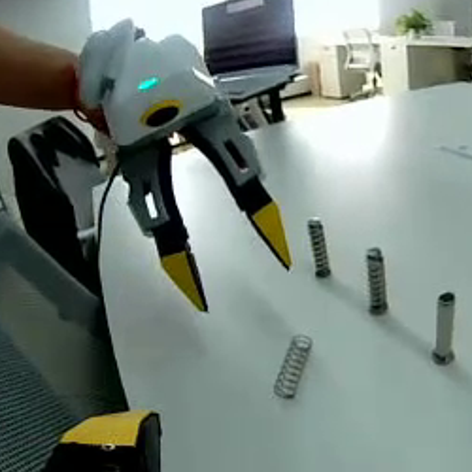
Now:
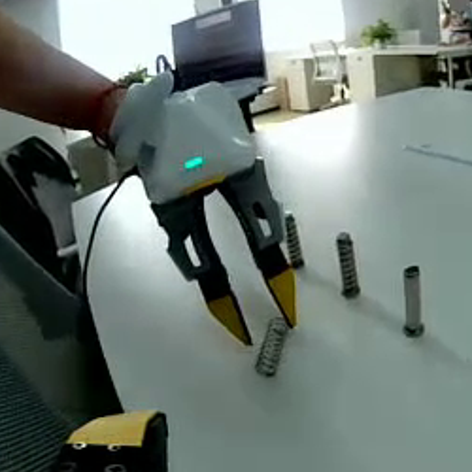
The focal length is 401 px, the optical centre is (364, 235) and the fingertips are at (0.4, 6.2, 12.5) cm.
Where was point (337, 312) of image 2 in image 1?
[361, 329]
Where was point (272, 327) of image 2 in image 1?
[296, 345]
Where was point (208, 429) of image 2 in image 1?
[220, 444]
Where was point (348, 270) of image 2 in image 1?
[377, 288]
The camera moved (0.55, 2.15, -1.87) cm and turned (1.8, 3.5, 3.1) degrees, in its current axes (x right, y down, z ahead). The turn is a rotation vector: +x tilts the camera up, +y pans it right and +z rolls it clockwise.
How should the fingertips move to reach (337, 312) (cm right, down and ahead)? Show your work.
Same point in image 1: (361, 329)
Lens distortion: small
Corrected for the turn = (361, 329) rotated by (-1.8, -3.5, -3.1) degrees = (342, 343)
Shift in y = 343 - 312 = 31 px
Pixels from centre = 343 - 235 = 108 px
Depth = (focal length × move down - pixels from centre × move ahead) / shift = (401 × 2.15 - 108 × (-1.87)) / 31 = (862.15 - (-201.96)) / 31 = 1064.11 / 31 = 34.3 cm
Right of the camera ≈ -2.4 cm
Down from the camera ≈ 6.7 cm
From the fingertips = (right, down, depth) - fingertips = (-2.4, 6.7, 34.3) - (0.4, 6.2, 12.5) = (-2.8, 0.5, 21.8) cm
Would the fingertips close on that exact spot? no
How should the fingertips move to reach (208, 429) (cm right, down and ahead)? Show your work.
Same point in image 1: (220, 444)
Lens distortion: too large to triangulate
Estimated depth ≈ 23.5 cm
Right of the camera ≈ -10.6 cm
Down from the camera ≈ 13.2 cm
From the fingertips = (right, down, depth) - fingertips = (-10.6, 13.2, 23.5) - (0.4, 6.2, 12.5) = (-11.0, 7.0, 11.0) cm
Would the fingertips close on that exact spot? no
